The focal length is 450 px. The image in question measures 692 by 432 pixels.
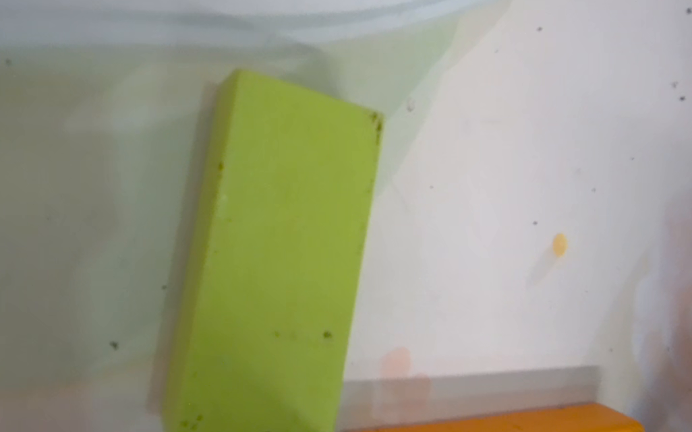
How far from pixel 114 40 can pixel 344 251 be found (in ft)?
0.179

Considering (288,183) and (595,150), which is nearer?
(288,183)

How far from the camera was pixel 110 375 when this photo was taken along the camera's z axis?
0.080 m

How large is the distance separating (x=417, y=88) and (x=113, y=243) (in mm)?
73

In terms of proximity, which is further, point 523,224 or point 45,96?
point 523,224

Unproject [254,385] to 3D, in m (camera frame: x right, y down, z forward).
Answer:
(-0.016, 0.028, 0.079)

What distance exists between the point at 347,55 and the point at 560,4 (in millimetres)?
70

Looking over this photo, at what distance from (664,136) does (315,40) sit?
0.124 metres

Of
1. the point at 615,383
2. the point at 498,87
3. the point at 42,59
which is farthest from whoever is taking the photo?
the point at 615,383

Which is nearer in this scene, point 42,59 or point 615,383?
point 42,59

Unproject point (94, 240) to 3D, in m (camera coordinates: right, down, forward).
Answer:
(-0.045, 0.004, 0.078)

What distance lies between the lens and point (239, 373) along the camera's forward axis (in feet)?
0.256

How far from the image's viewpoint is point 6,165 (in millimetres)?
71

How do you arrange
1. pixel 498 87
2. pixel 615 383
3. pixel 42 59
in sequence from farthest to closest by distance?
pixel 615 383
pixel 498 87
pixel 42 59

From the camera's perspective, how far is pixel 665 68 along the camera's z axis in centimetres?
15.3

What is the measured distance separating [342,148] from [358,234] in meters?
0.016

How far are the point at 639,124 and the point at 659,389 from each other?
83 mm

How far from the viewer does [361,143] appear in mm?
86

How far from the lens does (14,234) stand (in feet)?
0.236

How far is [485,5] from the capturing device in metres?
0.117

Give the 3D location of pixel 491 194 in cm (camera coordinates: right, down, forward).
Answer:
(3.7, -0.5, 12.1)

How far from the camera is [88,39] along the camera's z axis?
76mm

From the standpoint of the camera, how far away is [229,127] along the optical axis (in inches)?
3.02
